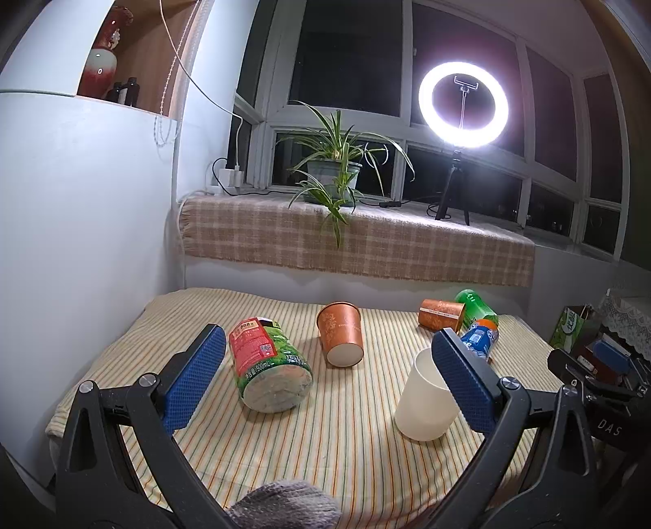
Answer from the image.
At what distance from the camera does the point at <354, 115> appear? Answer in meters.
I'd say 1.133 meters.

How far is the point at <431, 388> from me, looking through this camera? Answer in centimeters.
19.0 centimeters.

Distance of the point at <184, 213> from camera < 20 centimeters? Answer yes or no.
no

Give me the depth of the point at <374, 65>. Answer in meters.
Roughly 1.048 meters from the viewpoint.

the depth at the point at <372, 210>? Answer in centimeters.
Estimated at 57.0 centimeters.

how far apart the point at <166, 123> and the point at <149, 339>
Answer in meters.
~0.448 meters

